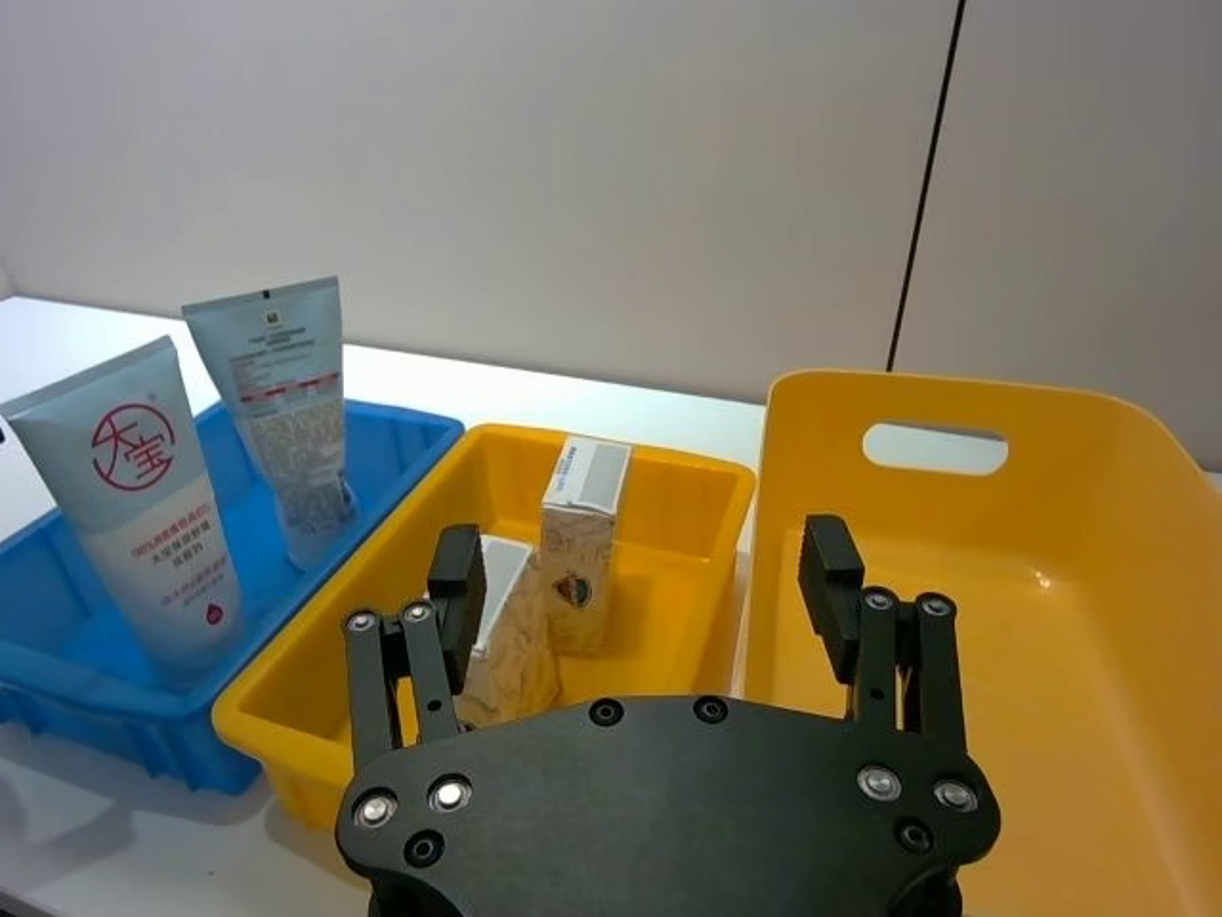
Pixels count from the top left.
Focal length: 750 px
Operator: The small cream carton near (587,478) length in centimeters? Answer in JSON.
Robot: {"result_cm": 11.2}
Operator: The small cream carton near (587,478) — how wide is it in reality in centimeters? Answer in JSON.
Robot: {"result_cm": 3.4}
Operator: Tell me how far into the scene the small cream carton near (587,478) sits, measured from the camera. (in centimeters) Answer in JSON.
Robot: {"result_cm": 36.6}
